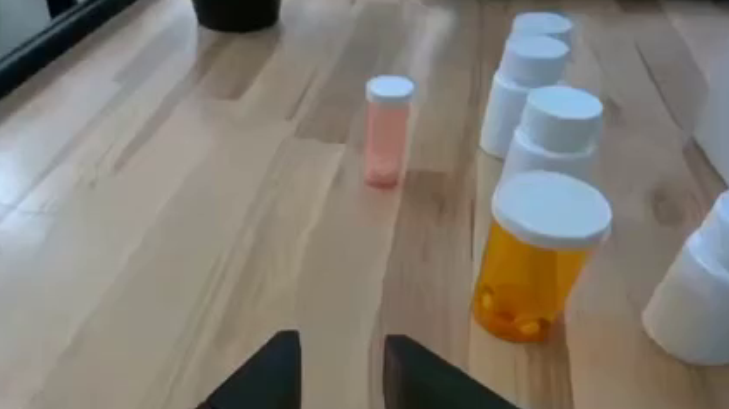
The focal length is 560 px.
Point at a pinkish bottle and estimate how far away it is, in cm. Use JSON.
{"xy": [388, 123], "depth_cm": 31.4}
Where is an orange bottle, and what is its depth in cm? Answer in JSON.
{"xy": [541, 262], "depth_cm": 21.8}
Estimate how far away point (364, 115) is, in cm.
41.0
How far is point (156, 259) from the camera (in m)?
0.299
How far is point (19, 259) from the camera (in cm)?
30.0
